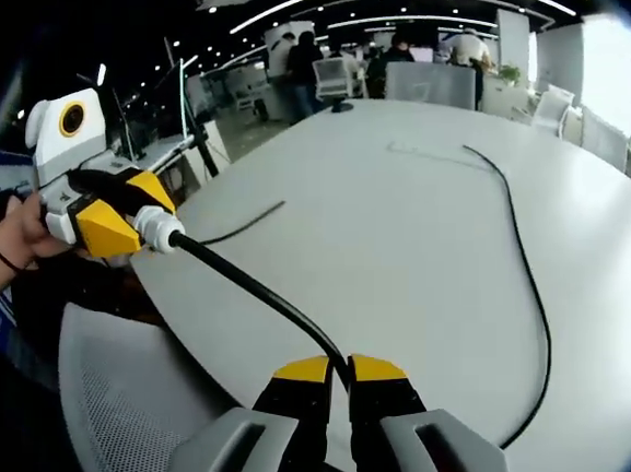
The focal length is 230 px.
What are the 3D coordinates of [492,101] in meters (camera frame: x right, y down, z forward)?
(2.391, -1.924, 2.085)

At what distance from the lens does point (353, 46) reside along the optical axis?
8.129 ft

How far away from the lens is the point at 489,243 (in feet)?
0.872

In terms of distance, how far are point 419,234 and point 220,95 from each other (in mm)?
5258

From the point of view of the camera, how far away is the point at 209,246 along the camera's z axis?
403mm

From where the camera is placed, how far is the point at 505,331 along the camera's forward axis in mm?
175

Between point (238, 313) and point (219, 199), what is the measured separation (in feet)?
1.110

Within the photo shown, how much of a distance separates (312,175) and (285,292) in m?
0.298

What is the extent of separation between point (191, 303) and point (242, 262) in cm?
10.5

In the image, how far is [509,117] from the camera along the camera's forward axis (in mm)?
1998

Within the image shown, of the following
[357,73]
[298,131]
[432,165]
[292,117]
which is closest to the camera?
[432,165]

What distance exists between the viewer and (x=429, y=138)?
0.551 m

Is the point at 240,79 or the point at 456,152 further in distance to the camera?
the point at 240,79

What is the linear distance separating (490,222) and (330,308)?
0.927ft

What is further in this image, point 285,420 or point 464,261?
point 464,261

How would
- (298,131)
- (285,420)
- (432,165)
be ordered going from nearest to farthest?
1. (285,420)
2. (432,165)
3. (298,131)

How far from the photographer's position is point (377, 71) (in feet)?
6.755

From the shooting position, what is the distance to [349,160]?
52.2cm

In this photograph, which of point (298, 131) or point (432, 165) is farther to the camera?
point (298, 131)

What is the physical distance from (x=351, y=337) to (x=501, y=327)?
0.572 ft

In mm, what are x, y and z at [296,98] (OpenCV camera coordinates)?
(-291, -1937, 2859)

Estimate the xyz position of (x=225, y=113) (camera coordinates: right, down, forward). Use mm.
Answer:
(-1955, -2632, 4204)

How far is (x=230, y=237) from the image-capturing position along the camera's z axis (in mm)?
406
